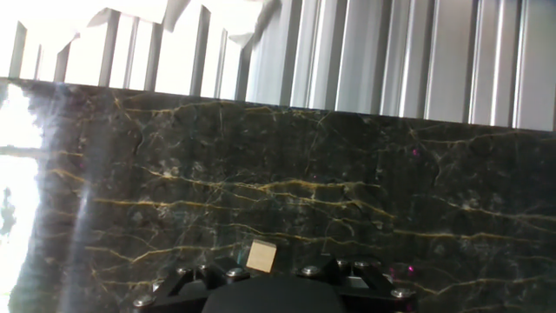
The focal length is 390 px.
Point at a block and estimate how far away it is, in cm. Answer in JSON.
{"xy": [260, 256], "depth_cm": 31.8}
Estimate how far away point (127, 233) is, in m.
0.334
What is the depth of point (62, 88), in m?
0.343
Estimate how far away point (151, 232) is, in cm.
33.4
